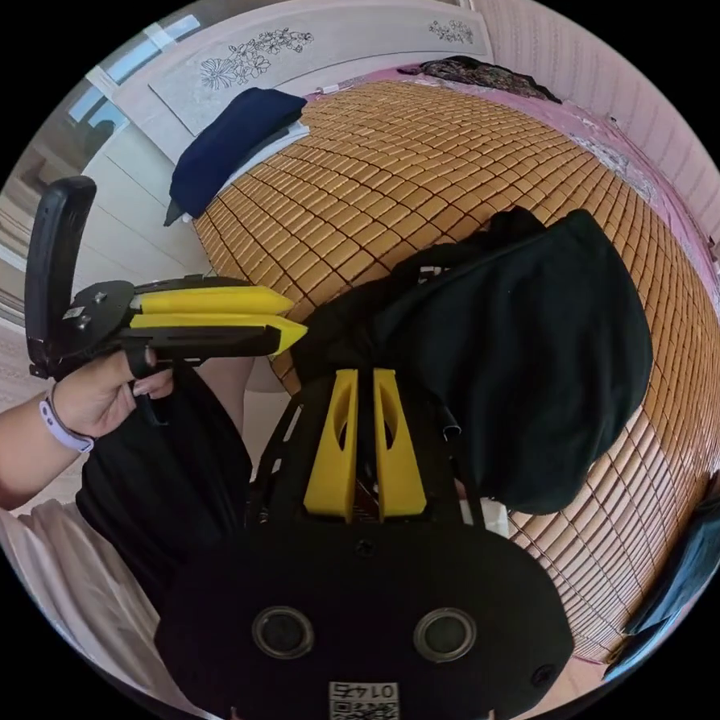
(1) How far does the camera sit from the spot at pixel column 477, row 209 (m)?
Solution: 0.207
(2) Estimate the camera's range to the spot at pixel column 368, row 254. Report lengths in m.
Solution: 0.219
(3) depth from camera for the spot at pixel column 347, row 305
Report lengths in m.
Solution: 0.193
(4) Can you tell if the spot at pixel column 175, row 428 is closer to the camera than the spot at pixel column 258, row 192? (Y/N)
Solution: Y
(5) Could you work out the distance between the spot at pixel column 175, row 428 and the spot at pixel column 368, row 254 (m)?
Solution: 0.261
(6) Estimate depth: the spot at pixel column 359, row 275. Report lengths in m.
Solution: 0.215
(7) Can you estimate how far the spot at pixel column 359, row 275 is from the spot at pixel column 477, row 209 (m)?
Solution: 0.162
